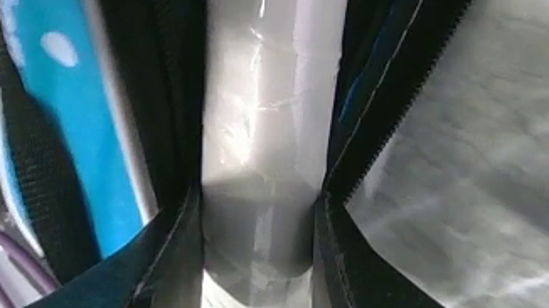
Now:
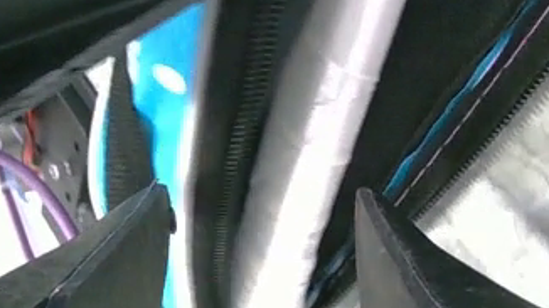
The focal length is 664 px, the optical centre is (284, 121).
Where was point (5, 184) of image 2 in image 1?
out of view
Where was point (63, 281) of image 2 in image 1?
on the gripper
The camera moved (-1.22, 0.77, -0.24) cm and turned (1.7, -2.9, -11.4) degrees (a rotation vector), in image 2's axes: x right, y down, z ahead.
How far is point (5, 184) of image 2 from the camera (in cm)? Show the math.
In image 1: out of view, so can't triangulate
Depth ≈ 46.4 cm
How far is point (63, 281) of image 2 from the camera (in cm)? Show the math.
In image 1: it moves with the camera, so can't triangulate
Depth ≈ 9.0 cm
